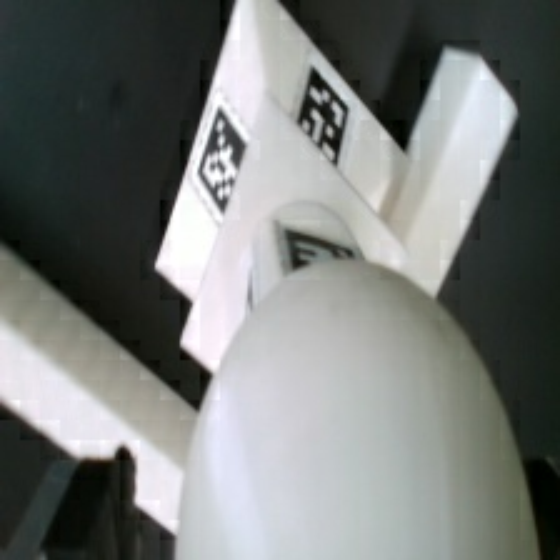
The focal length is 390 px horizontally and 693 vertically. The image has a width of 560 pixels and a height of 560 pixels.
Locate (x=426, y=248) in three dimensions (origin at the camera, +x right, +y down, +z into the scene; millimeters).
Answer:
(60, -6, 168)

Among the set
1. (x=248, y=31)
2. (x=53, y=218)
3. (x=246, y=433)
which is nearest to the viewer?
(x=246, y=433)

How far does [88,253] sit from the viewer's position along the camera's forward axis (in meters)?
0.187

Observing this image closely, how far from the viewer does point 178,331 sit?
199mm

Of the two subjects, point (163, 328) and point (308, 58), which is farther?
point (163, 328)

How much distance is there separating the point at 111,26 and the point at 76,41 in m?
0.015

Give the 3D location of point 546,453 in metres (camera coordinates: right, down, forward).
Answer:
(0.155, 0.059, 0.234)

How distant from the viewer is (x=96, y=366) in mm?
172

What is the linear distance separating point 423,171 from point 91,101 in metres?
0.146

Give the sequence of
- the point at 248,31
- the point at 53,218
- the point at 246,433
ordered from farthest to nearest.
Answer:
the point at 53,218
the point at 248,31
the point at 246,433

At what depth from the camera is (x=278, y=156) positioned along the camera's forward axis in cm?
12.4

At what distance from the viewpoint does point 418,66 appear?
183 millimetres

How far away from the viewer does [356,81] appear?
7.15 inches

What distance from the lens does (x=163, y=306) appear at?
0.196 metres

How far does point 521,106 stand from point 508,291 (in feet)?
0.178

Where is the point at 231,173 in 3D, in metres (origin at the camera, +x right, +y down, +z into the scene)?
(-0.022, -0.024, 0.166)

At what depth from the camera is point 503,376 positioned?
22.0 centimetres

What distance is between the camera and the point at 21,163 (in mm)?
176

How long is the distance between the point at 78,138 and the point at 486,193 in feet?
0.635

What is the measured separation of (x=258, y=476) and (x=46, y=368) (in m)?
0.145

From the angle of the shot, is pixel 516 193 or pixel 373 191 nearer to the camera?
pixel 373 191

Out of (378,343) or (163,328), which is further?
(163,328)

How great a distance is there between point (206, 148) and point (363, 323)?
4.95 inches
